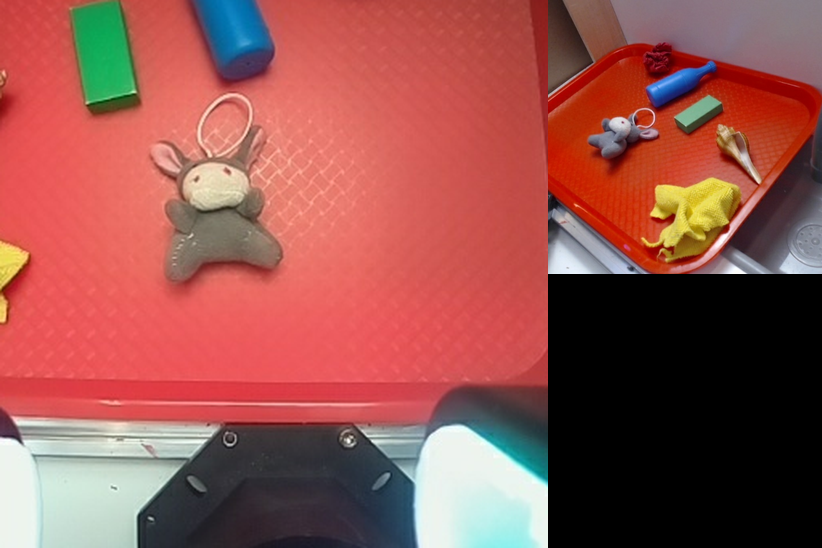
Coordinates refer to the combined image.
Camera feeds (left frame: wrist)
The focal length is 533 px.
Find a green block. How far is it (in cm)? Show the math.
Location: (103, 53)
Endpoints: (95, 2), (114, 110)
Size in pixels = sqrt((114 - 95)^2 + (110 - 2)^2) = 110 px
Real size ≈ 6.3 cm
Depth = focal length * real size / size in pixels = 533 * 6.3 / 110 = 30.5 cm
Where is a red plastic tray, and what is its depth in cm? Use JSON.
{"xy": [445, 256], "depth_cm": 29.9}
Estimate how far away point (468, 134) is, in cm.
30.5
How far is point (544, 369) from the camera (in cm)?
28.9
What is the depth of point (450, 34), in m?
0.309
